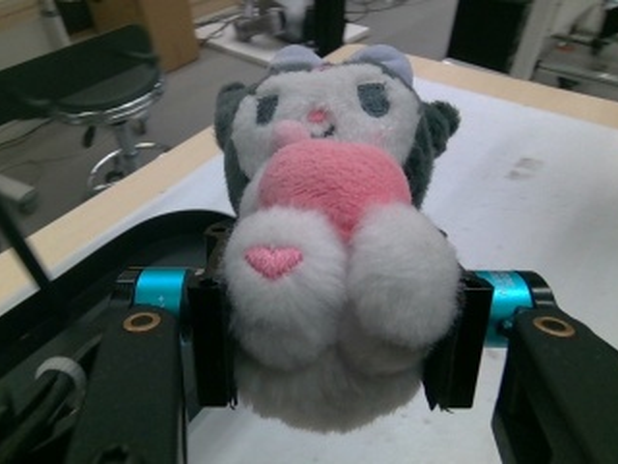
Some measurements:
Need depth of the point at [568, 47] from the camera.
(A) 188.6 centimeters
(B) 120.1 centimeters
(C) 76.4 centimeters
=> (A)
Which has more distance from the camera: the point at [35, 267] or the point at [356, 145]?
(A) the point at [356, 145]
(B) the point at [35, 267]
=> (B)
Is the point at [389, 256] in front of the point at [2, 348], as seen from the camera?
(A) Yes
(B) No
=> (A)
